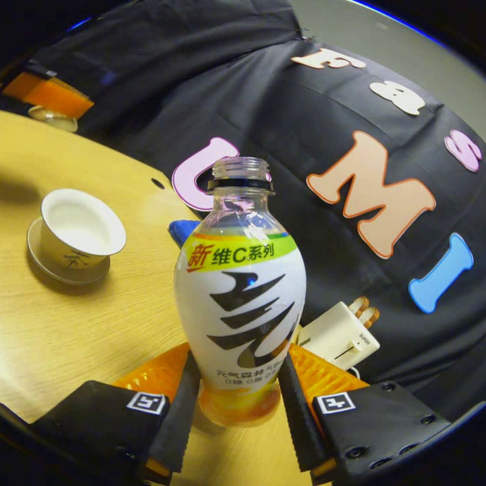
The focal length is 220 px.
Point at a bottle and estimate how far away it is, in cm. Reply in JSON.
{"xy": [238, 271], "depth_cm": 7.9}
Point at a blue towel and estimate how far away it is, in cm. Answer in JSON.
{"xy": [178, 231], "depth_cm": 47.3}
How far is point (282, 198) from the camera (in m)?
0.704
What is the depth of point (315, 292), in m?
0.692
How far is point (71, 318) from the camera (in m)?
0.153
